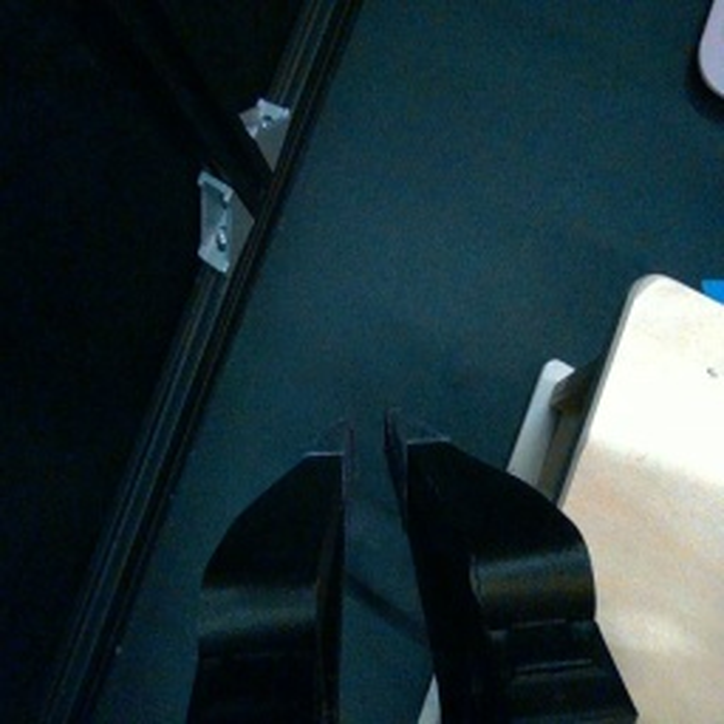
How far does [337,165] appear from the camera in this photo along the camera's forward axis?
0.253m

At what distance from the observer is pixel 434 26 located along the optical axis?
0.837 ft

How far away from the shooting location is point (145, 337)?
0.748 ft

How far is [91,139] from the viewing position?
0.166 meters

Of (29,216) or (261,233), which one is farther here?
(261,233)

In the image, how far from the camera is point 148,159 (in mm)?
192

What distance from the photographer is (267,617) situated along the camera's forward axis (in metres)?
0.069

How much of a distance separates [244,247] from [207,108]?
64 mm

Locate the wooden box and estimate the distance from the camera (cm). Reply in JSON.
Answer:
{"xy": [657, 485], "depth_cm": 11.4}

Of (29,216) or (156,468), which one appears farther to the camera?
(156,468)

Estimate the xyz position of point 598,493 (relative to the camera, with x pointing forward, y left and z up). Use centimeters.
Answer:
(11.5, -6.1, -2.5)

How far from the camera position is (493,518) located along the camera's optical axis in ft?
0.264

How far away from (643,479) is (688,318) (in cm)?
3.5

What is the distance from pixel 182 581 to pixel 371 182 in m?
0.197

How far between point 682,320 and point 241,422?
0.202m

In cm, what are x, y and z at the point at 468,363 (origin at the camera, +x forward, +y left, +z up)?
(23.1, -5.4, 0.2)

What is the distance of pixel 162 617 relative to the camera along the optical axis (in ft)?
0.790

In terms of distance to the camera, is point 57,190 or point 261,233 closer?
point 57,190
